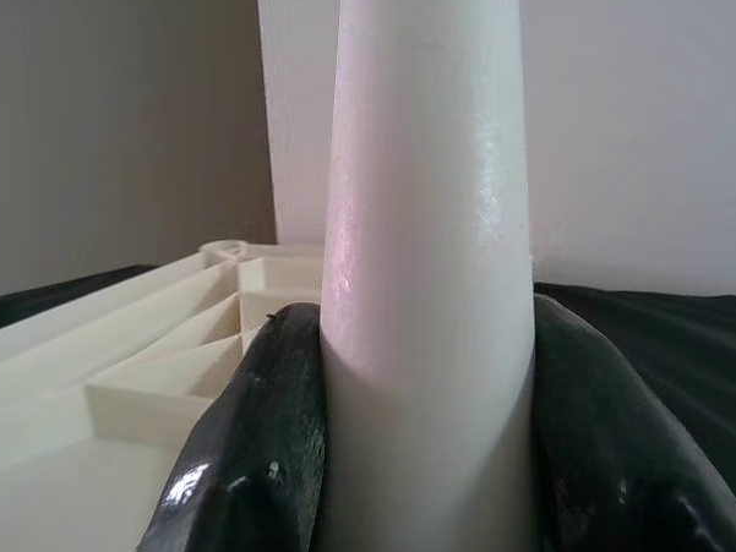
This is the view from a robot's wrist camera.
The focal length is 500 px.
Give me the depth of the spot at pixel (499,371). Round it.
Roughly 7 cm from the viewpoint.
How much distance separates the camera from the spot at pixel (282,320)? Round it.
8 cm.
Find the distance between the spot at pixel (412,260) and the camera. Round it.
Approximately 7 cm.
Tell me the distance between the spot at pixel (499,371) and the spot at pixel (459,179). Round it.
It comes to 3 cm.
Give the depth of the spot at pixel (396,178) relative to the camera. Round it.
Maybe 7 cm.
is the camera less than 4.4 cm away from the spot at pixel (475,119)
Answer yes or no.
No.
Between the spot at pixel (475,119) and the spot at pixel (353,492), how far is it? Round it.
They're about 5 cm apart.
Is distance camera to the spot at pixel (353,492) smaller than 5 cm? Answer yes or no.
No.
